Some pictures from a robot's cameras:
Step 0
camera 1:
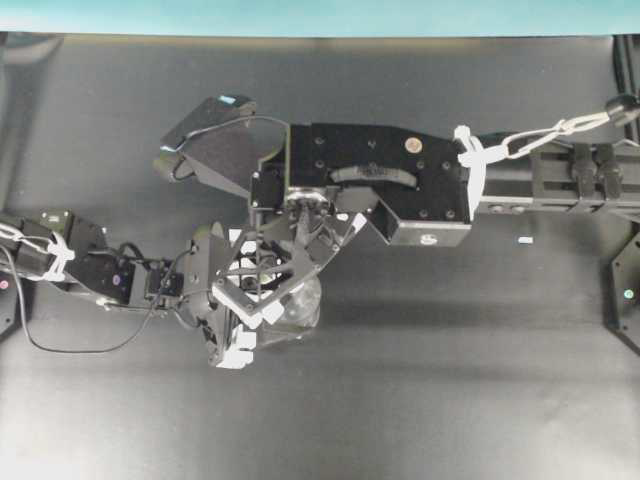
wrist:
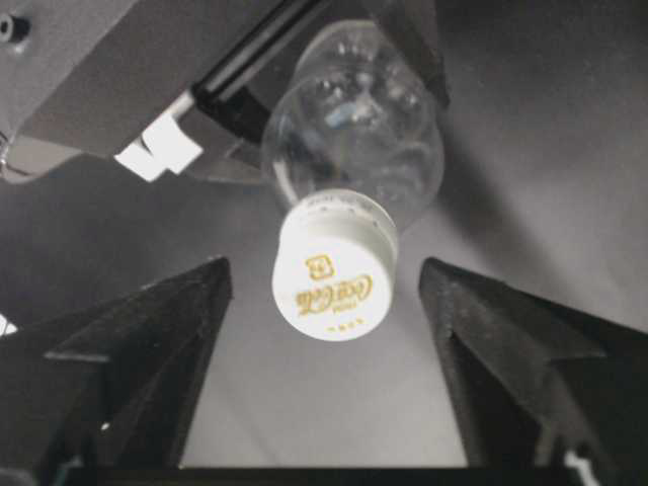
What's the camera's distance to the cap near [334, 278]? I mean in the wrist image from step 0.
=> It's about 165 mm away.
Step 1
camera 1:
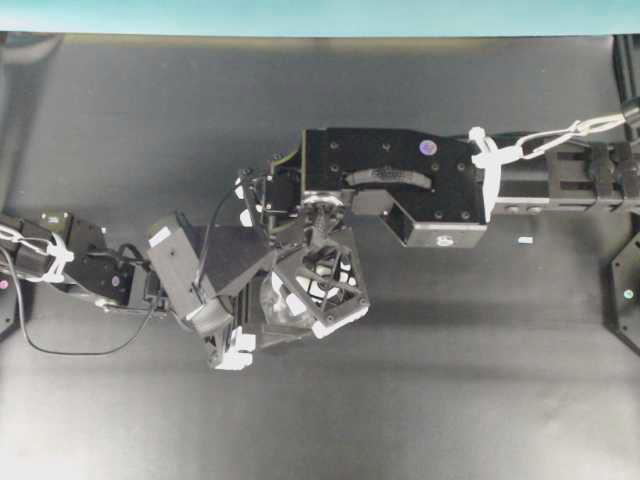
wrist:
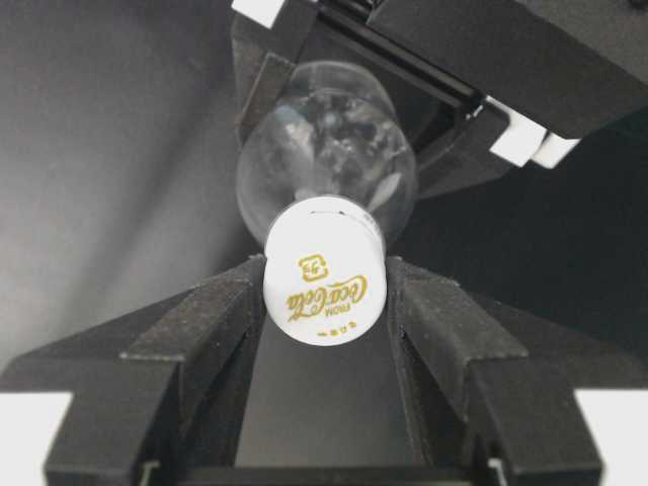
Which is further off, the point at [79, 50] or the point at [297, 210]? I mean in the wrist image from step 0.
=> The point at [297, 210] is farther.
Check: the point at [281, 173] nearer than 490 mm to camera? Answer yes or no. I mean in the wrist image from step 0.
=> yes
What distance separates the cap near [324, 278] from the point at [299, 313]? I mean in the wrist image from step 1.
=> Straight line: 11 mm.
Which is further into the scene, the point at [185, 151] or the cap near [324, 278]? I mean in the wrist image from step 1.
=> The point at [185, 151] is further.
